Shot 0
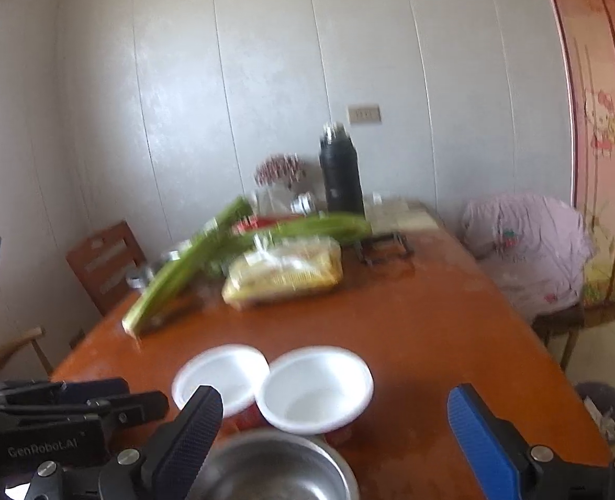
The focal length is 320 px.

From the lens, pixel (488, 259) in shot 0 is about 118.7 cm away.
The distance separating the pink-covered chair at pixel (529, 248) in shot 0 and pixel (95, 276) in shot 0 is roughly 181.4 cm.
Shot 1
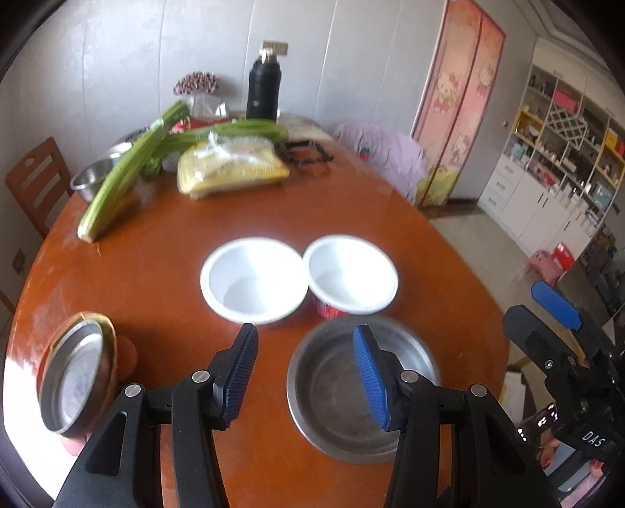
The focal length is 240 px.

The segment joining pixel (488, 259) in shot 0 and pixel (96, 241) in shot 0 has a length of 169.8 cm.
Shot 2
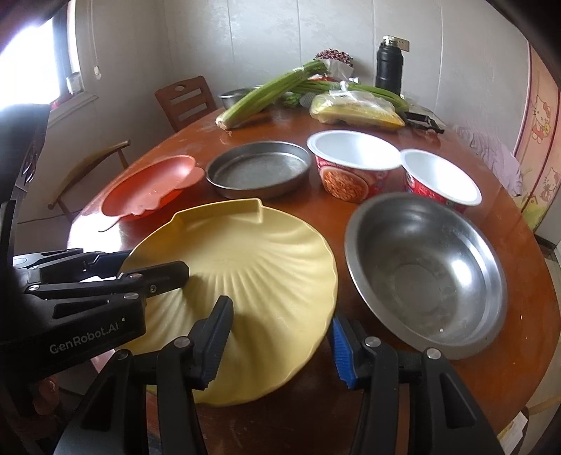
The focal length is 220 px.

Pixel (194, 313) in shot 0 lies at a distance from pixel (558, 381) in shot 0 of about 61.4 cm.
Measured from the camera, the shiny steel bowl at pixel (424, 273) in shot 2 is 15.8 cm away.
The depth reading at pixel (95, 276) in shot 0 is 113.0 cm.
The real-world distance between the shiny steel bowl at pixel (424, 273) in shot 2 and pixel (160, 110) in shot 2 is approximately 155.6 cm.
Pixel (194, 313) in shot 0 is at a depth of 60.2 cm.
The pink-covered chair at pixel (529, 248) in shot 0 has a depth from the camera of 111.8 cm.
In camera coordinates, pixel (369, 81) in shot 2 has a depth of 83.0 cm.
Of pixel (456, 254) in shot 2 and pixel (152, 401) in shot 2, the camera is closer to pixel (152, 401) in shot 2.
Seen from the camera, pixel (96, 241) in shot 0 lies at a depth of 121.6 cm.
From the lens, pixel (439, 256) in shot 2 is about 15.9 cm away.
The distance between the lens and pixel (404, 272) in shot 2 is 16.0 cm.
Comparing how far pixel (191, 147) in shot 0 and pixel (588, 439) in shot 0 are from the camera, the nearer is pixel (588, 439) in shot 0.
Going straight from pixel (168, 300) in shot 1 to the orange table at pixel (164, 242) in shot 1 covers 11.3 cm.
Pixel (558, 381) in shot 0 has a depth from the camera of 25.8 cm.
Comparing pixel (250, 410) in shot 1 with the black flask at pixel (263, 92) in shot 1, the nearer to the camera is pixel (250, 410) in shot 1.
